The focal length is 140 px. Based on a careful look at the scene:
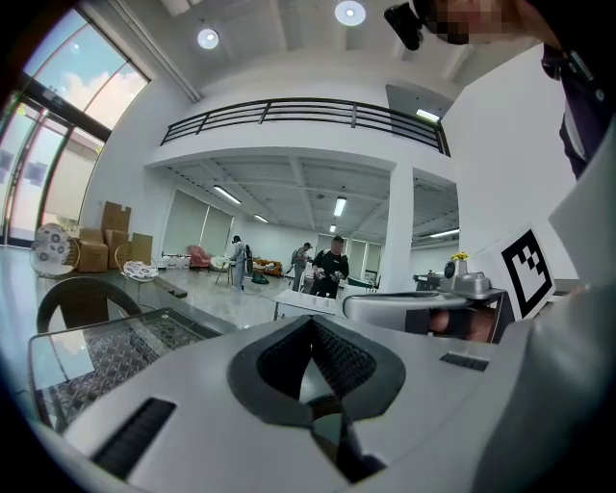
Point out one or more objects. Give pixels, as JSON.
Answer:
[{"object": "table", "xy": [105, 351]}]

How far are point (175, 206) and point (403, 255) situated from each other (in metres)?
4.98

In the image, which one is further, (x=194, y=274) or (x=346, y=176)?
(x=194, y=274)

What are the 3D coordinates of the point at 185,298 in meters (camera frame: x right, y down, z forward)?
(-2.141, 0.938, 1.979)

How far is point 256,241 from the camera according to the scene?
15.501ft

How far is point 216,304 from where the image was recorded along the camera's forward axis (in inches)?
86.78

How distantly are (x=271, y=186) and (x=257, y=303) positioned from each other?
2.61m

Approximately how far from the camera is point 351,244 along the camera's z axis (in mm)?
4877

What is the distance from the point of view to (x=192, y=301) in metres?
2.00

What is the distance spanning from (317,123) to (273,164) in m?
0.99

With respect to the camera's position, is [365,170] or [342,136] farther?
[365,170]

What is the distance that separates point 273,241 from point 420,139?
14.550 feet

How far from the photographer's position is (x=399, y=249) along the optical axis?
4.243ft

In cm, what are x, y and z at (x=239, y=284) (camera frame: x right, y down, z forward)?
(-172.7, 98.2, 332.5)

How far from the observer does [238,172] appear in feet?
8.82

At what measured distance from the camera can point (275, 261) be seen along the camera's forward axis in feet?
15.01

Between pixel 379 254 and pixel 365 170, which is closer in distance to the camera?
pixel 365 170

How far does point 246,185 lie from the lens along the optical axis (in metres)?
3.28
